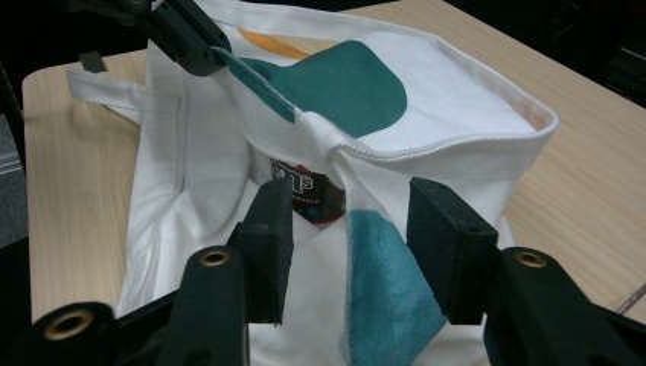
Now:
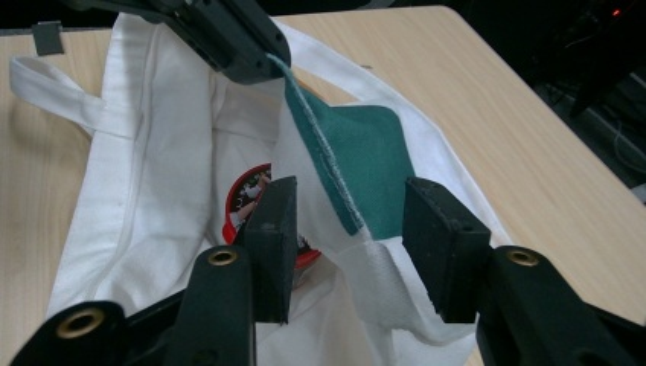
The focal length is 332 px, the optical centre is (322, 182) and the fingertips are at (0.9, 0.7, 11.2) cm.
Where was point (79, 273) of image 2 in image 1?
[146, 213]
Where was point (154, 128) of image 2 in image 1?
[191, 103]
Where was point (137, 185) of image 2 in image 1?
[184, 145]
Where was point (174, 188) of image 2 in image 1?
[215, 146]
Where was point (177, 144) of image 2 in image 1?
[211, 112]
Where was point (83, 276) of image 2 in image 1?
[150, 215]
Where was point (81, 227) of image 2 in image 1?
[142, 180]
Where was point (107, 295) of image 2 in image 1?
[172, 226]
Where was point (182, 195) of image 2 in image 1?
[222, 148]
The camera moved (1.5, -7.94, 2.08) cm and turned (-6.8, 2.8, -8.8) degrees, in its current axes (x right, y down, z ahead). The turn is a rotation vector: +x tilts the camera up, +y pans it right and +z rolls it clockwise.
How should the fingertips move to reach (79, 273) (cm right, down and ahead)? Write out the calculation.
In image 1: (146, 213)
Lens distortion: small
Without the rotation = (146, 213) rotated by (6.8, -2.8, 8.8) degrees = (125, 145)
Parallax in y = 145 - 273 = -128 px
Pixels from centre = 145 - 182 = -37 px
Depth = (focal length × move down - pixels from centre × move ahead) / parallax = (332 × (-7.94) - (-37) × 2.08) / (-128) = (-2636.08 - (-76.96)) / (-128) = -2559.12 / (-128) = 20.0 cm
Right of the camera ≈ -14.8 cm
Down from the camera ≈ 5.5 cm
From the fingertips = (right, down, depth) - fingertips = (-14.8, 5.5, 20.0) - (0.9, 0.7, 11.2) = (-15.7, 4.8, 8.8) cm
Between the fingers? no
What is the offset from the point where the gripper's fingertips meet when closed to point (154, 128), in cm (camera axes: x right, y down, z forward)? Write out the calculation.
In image 1: (191, 103)
Lens distortion: small
Without the rotation = (191, 103) rotated by (6.8, -2.8, 8.8) degrees = (184, 36)
Parallax in y = 36 - 128 = -92 px
Pixels from centre = 36 - 182 = -146 px
Depth = (focal length × move down - pixels from centre × move ahead) / parallax = (332 × (-7.94) - (-146) × 2.08) / (-92) = (-2636.08 - (-303.68)) / (-92) = -2332.4 / (-92) = 25.4 cm
Right of the camera = (x - centre x) × depth / focal length = (154 - 322) × 25.4 / 332 = -12.9 cm
Down from the camera = (y - centre y) × depth / focal length = (128 - 182) × 25.4 / 332 = -4.1 cm
From the fingertips = (right, down, depth) - fingertips = (-12.9, -4.1, 25.4) - (0.9, 0.7, 11.2) = (-13.8, -4.8, 14.2) cm
Between the fingers? no
